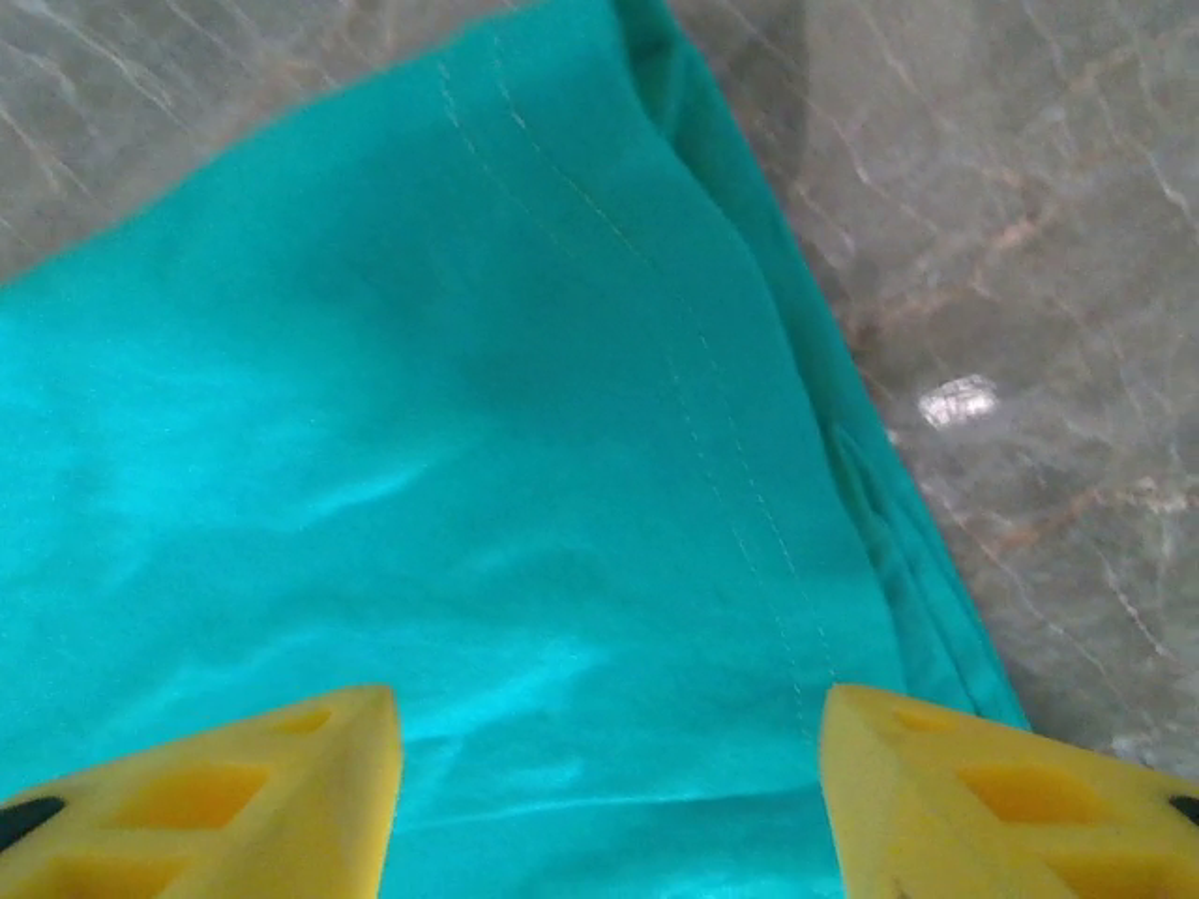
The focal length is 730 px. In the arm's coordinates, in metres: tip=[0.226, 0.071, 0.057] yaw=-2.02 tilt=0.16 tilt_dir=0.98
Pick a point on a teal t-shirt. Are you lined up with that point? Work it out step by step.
Teal t-shirt: pixel (463, 403)
Going straight down, the gripper lands at: (641, 560)
Gap right in the picture ≈ -0.029 m
Gap up in the picture ≈ 0.028 m
Picture right, in the arm's axes = (cos(yaw), sin(yaw)) = (cos(-2.02), sin(-2.02)) = (-0.434, -0.901)
Picture up, in the arm's axes = (-sin(yaw), cos(yaw)) = (0.901, -0.434)
Move = gap right × picture right + gap up × picture up = -0.029 × (-0.434, -0.901) + 0.028 × (0.901, -0.434) = (0.038, 0.014) m
New position = tip + move = (0.226, 0.071) + (0.038, 0.014) = (0.264, 0.085) m
Distance to move = √(0.038² + 0.014²) = 0.040 m
Lined up (within 0.02 m)? 0.040 ≥ 0.02, so no
